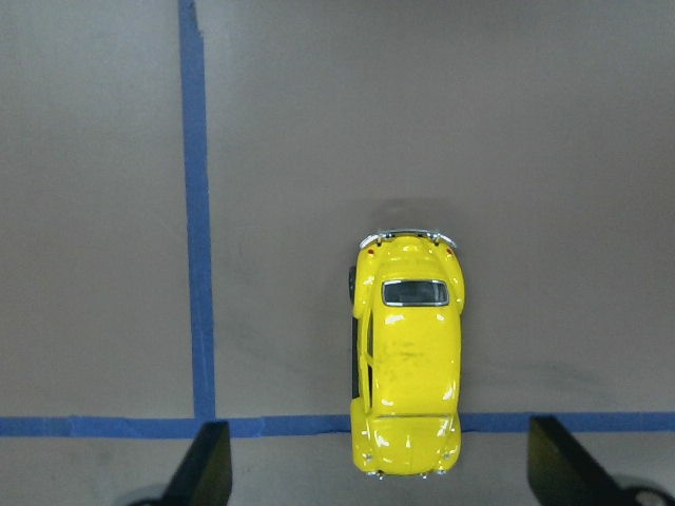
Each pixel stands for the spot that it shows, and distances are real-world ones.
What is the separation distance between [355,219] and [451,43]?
86mm

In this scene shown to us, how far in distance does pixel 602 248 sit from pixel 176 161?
0.640 ft

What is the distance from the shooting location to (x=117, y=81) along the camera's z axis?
21.0cm

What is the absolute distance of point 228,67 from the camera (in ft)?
0.690

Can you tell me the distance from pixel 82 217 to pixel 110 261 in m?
0.023

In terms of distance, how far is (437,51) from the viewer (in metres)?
0.211

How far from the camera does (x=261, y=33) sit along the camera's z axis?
0.209m

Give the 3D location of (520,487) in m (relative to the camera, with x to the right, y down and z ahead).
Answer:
(0.088, 0.114, 0.237)

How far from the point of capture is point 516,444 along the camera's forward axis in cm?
23.5

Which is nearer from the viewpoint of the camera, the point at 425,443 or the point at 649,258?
the point at 425,443

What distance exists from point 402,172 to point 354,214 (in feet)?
0.092

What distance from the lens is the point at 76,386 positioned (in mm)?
226

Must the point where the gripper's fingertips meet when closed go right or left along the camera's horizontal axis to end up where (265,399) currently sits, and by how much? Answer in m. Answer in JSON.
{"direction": "left", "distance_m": 0.046}

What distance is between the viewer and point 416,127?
8.47 inches

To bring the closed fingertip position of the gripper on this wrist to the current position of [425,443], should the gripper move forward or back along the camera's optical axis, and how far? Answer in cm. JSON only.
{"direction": "forward", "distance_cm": 4.2}

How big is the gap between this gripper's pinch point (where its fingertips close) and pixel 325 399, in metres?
0.073

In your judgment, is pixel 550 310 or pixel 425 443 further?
pixel 550 310

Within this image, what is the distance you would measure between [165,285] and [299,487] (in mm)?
115

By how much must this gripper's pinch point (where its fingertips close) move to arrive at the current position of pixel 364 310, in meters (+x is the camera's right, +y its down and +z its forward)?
(-0.002, -0.034, 0.042)

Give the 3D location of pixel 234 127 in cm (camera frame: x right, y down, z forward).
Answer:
(-4.6, -5.5, 21.3)

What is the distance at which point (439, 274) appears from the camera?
19.8cm

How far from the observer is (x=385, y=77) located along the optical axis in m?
0.212

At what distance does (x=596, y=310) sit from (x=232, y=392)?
0.173 meters

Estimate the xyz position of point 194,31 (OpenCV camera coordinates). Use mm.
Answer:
(-62, -94, 208)
